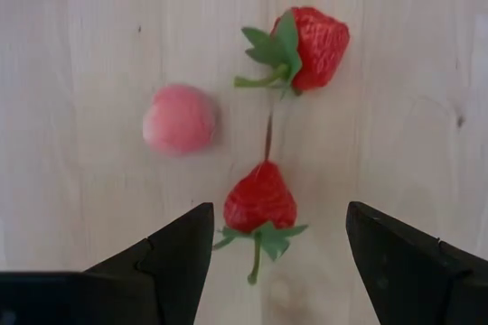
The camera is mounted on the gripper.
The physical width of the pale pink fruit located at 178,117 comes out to 2.8 cm.
